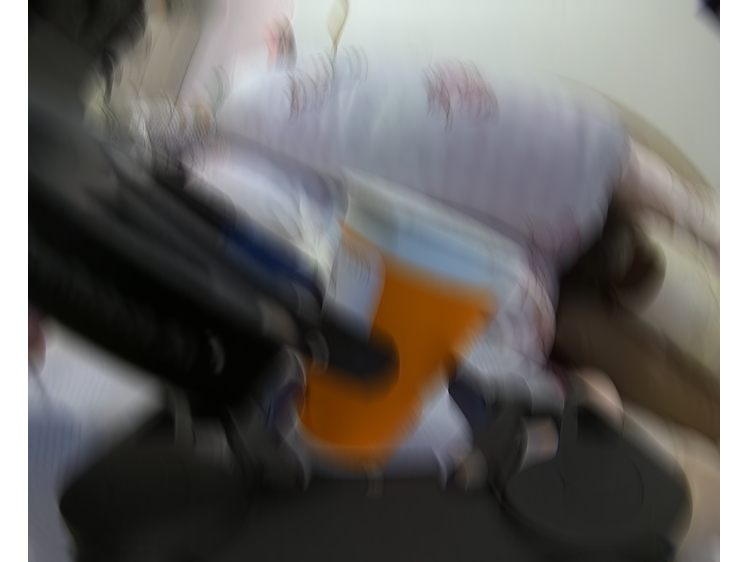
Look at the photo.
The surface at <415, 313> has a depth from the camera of 99 mm.
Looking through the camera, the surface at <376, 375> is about 103 mm away.
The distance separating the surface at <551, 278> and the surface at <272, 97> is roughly 463 mm.
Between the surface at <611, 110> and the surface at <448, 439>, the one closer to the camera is the surface at <448, 439>.
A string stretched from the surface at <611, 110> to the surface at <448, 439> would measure 931 mm.
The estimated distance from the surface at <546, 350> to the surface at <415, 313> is 398 mm.
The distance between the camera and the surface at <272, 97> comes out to 385 mm.
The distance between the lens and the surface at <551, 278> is 377 mm.
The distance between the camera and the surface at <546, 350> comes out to 411 mm.
